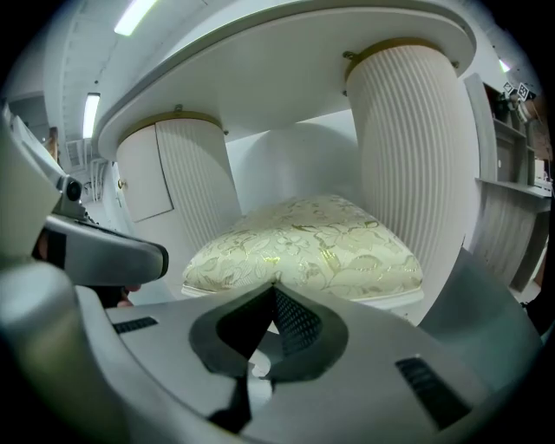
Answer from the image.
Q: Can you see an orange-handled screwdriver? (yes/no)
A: no
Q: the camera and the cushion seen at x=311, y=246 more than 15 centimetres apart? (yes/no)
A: no
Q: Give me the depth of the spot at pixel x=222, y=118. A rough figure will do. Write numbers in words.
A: thirty-six centimetres
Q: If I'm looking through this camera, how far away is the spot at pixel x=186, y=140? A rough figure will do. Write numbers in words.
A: twenty-seven centimetres
